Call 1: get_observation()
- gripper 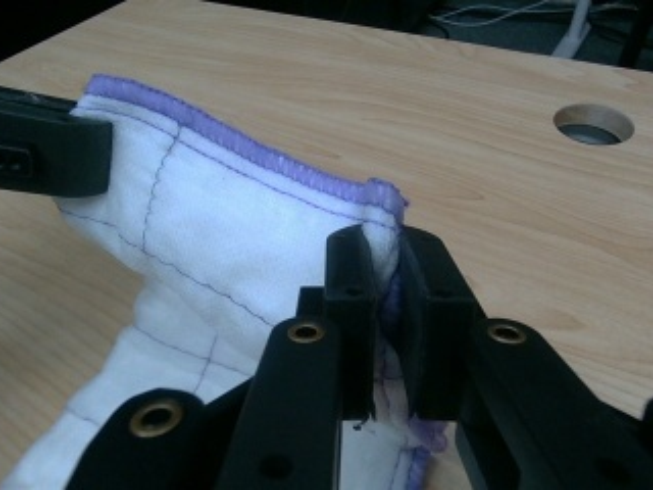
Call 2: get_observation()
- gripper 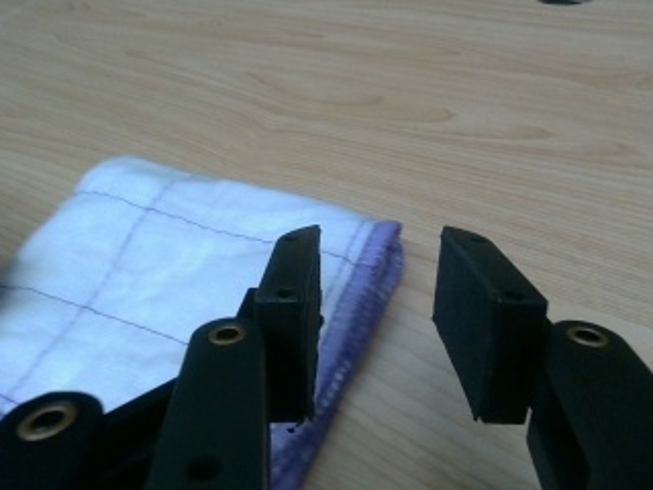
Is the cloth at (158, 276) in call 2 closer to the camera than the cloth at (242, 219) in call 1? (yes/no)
No.
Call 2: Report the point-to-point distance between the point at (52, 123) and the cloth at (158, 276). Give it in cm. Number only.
19.1
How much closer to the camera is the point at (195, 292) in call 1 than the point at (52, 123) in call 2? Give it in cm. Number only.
17.9
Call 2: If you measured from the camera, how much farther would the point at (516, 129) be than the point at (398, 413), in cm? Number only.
7.9
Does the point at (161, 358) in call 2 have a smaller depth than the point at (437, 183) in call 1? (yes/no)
Yes.
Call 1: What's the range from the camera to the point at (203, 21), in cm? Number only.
48.9
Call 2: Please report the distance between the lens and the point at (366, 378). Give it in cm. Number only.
15.3
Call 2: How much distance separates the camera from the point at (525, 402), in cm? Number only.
7.7
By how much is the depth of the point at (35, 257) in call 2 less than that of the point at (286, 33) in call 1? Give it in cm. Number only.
26.4
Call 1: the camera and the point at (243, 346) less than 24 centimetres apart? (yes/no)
Yes.
